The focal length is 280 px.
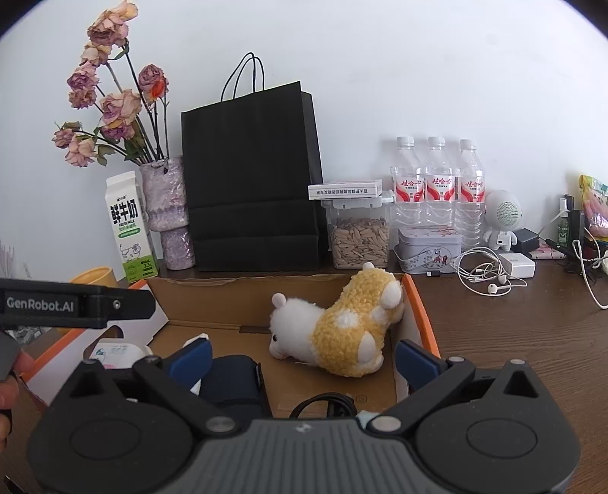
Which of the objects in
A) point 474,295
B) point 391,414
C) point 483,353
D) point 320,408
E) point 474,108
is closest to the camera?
point 391,414

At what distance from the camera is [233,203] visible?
488mm

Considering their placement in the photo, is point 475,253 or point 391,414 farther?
point 475,253

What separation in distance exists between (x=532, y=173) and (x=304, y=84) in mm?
516

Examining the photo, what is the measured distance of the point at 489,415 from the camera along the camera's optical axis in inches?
2.00

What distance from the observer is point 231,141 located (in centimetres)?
44.9

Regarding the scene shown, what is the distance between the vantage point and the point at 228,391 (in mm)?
199

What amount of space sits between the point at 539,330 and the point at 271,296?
1.083 feet

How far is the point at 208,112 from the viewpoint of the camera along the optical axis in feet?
1.446

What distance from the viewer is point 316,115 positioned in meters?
0.494

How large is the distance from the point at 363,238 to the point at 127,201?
0.467 metres

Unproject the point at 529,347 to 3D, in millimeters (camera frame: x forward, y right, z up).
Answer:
(230, 247, -80)

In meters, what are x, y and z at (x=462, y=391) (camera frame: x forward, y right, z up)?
(0.072, 0.049, -0.036)

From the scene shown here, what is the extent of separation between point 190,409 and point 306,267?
0.442 metres

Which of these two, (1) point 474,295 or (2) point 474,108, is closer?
(1) point 474,295

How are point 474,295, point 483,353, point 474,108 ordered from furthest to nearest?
1. point 474,108
2. point 474,295
3. point 483,353

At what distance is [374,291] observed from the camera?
231 millimetres

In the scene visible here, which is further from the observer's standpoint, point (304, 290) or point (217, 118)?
point (217, 118)

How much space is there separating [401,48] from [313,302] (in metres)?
0.516

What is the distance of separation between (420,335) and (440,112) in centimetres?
47.2

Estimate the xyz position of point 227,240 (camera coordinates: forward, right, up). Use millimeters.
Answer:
(519, -146, 64)

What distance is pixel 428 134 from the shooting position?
461 mm

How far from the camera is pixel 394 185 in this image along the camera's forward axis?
479 millimetres
